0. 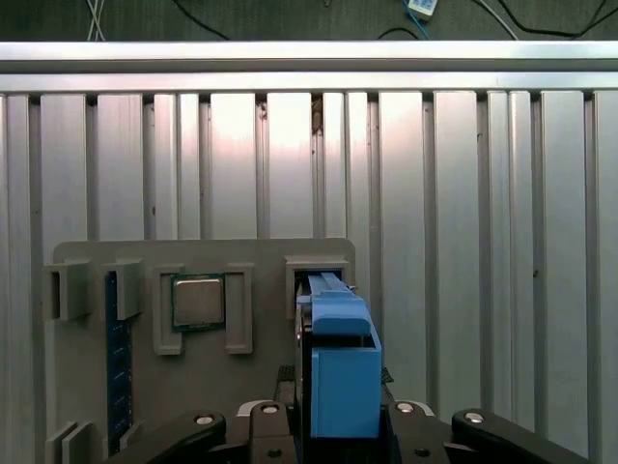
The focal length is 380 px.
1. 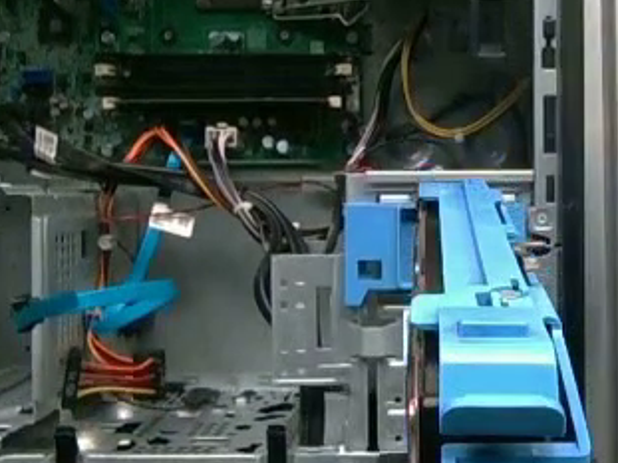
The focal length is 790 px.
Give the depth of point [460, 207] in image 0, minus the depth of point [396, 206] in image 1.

-8 cm.

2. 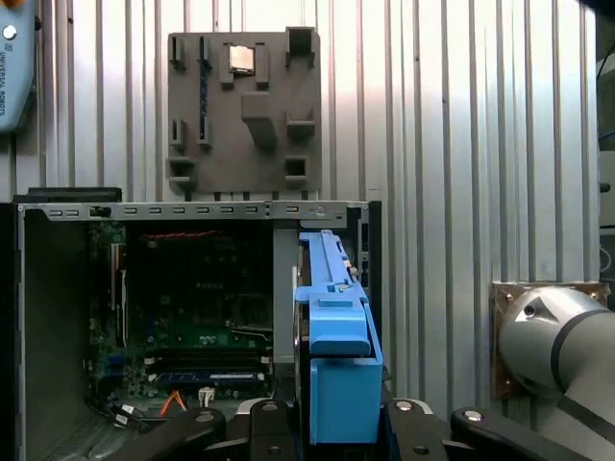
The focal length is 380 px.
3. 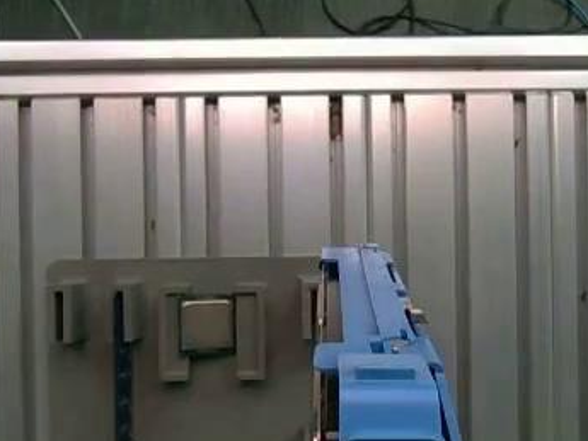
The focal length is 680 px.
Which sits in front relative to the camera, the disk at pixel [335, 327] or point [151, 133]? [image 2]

The disk at pixel [335, 327].

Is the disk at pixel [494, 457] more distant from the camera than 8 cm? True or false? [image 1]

True.

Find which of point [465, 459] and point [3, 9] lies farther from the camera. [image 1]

Point [3, 9].

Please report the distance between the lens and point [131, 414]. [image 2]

Roughly 44 cm.

